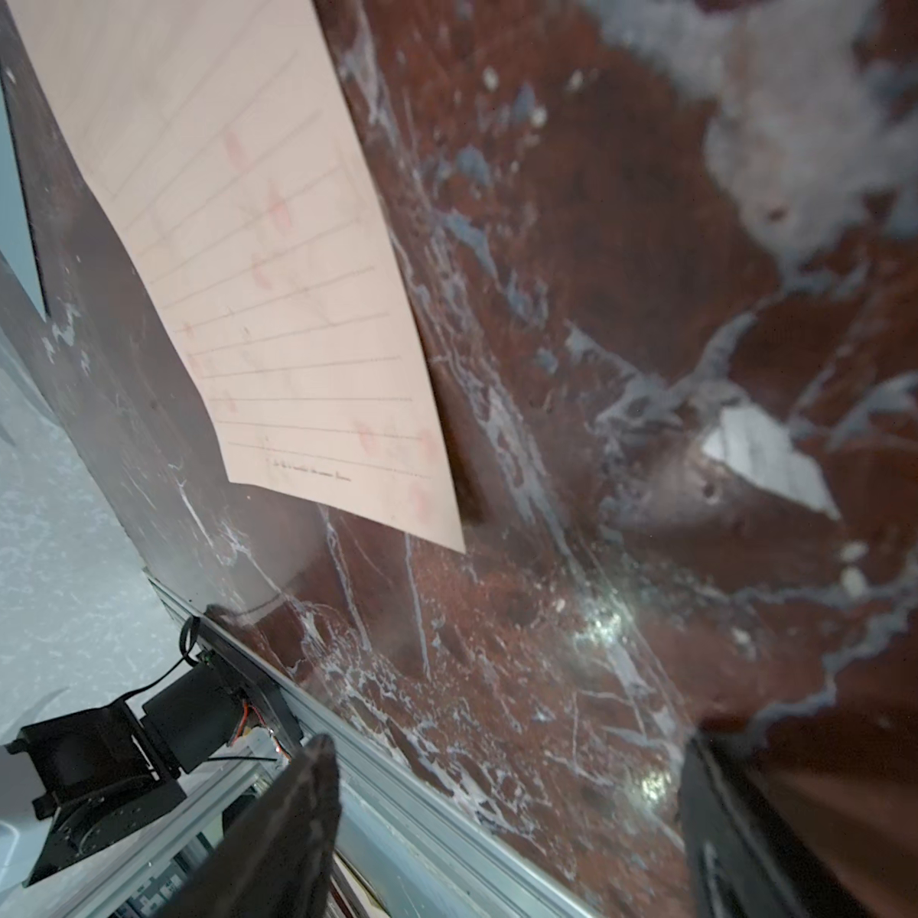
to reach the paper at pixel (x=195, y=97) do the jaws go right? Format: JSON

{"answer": false}

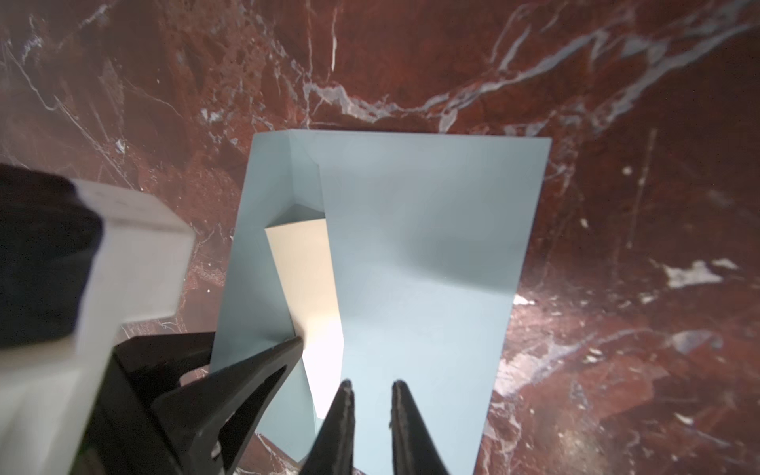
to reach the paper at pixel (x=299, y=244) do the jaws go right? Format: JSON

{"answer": false}

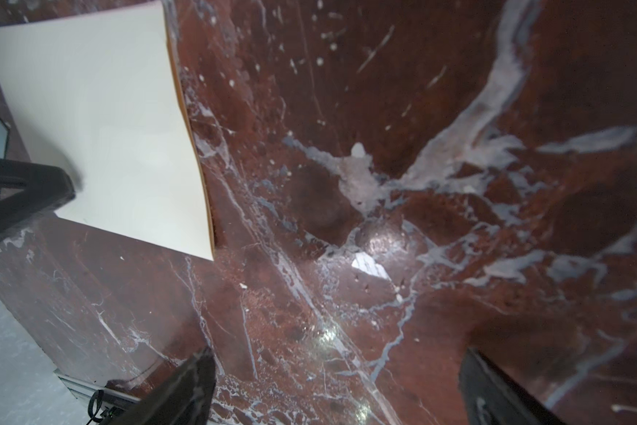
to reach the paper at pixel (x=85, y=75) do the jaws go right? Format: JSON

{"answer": false}

